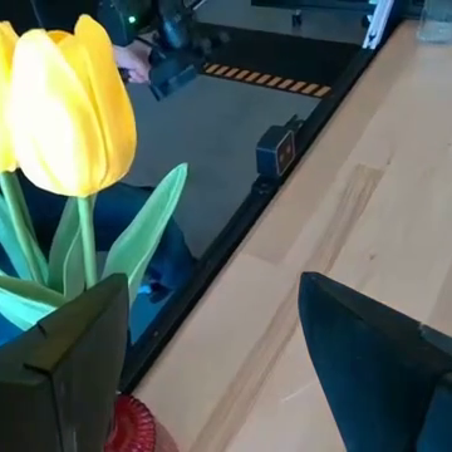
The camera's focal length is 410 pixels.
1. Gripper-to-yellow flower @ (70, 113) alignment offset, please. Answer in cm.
3.8 centimetres left, 4.5 centimetres up
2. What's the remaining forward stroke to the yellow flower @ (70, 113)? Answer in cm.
About 1.6 centimetres
